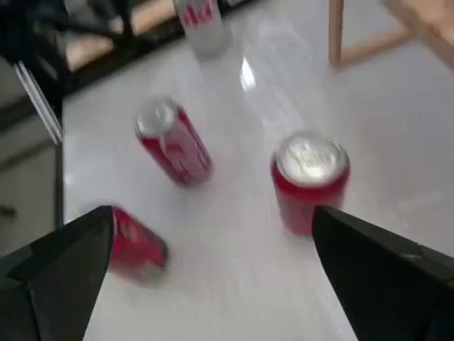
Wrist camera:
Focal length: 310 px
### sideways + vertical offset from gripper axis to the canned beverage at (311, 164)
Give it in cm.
9.1 cm to the right, then 2.7 cm down

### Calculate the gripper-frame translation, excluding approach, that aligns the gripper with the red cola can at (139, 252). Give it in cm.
6.0 cm to the left, then 14.1 cm down

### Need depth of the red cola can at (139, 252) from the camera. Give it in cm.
32.8 cm

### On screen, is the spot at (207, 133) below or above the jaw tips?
above

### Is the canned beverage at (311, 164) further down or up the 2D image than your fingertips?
up

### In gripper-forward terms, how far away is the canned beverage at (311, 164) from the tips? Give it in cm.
14.1 cm

